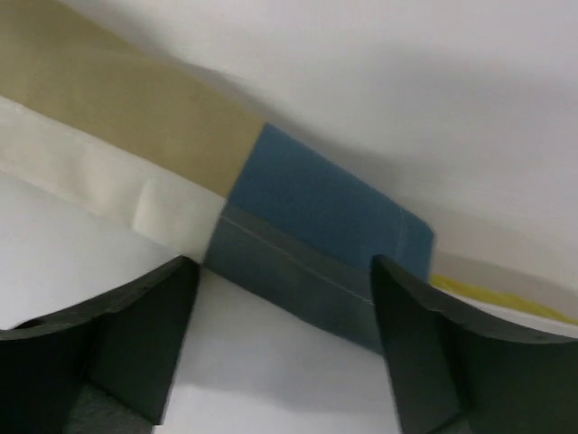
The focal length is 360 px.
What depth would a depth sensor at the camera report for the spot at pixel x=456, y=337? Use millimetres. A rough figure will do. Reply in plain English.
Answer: About 71 millimetres.
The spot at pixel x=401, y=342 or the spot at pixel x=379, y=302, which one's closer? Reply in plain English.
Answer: The nearer one is the spot at pixel x=401, y=342.
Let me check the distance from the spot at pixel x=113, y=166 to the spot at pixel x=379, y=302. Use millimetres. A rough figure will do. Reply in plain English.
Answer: My estimate is 118 millimetres.
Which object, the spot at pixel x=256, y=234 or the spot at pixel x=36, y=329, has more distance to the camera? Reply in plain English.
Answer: It would be the spot at pixel x=256, y=234.
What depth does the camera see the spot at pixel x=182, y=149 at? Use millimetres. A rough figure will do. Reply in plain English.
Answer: I'd say 142 millimetres.
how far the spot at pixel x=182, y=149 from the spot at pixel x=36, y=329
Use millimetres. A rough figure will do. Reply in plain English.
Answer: My estimate is 90 millimetres.
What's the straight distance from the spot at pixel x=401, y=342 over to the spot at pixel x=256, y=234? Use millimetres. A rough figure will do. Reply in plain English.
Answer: Around 70 millimetres, point to point.
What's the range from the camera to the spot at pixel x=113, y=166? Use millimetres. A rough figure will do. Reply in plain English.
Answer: Depth: 137 millimetres.
